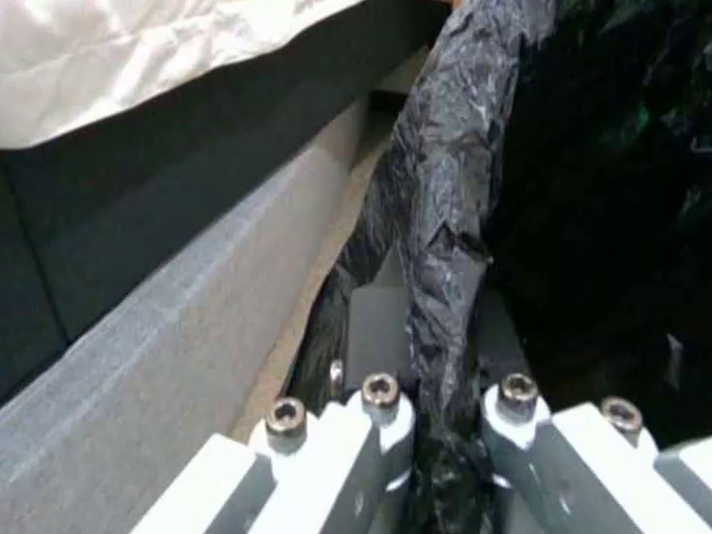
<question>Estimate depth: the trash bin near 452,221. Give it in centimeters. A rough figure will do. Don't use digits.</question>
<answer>Eleven centimetres.</answer>
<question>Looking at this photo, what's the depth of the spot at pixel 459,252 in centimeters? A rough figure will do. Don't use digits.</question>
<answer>Ten centimetres.</answer>
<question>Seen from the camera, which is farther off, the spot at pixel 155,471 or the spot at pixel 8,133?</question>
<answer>The spot at pixel 155,471.</answer>
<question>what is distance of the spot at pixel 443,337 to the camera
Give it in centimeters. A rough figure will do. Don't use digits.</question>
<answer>Ten centimetres.</answer>
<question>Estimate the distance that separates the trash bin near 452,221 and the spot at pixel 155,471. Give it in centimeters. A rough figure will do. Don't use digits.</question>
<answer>Forty-one centimetres.</answer>
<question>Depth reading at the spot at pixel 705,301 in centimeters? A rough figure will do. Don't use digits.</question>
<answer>Twenty-one centimetres.</answer>
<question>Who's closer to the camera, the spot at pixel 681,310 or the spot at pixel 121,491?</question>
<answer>The spot at pixel 681,310.</answer>
